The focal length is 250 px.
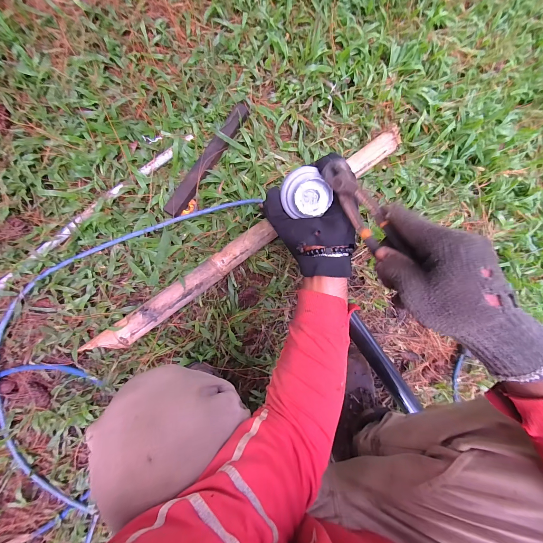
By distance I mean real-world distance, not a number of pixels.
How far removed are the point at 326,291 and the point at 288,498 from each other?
21.3 centimetres

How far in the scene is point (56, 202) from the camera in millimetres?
563

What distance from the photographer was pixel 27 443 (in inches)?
20.96

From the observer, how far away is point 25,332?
21.69 inches

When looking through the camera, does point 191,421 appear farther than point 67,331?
No

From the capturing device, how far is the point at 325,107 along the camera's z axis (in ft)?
2.27

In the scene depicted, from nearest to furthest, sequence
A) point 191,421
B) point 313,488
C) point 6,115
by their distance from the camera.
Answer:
point 191,421 → point 313,488 → point 6,115

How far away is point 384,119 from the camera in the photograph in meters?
0.70

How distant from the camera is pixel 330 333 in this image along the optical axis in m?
0.31

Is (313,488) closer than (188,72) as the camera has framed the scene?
Yes

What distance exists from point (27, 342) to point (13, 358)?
37 mm

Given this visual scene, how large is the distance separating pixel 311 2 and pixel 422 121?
17.50 inches

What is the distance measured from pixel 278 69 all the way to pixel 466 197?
0.62 meters

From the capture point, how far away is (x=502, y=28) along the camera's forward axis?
793mm

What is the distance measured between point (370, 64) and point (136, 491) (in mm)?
971

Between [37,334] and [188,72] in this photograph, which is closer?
[37,334]

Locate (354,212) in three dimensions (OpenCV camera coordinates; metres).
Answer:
(0.103, -0.074, 0.311)

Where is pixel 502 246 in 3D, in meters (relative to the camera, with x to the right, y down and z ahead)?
(0.664, -0.073, 0.716)

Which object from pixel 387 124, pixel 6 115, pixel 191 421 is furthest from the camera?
pixel 387 124

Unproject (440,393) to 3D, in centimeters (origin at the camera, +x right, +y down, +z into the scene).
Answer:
(44.6, 32.1, 65.7)

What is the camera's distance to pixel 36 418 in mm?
534

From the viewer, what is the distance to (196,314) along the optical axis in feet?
1.97

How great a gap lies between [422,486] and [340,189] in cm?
38.2
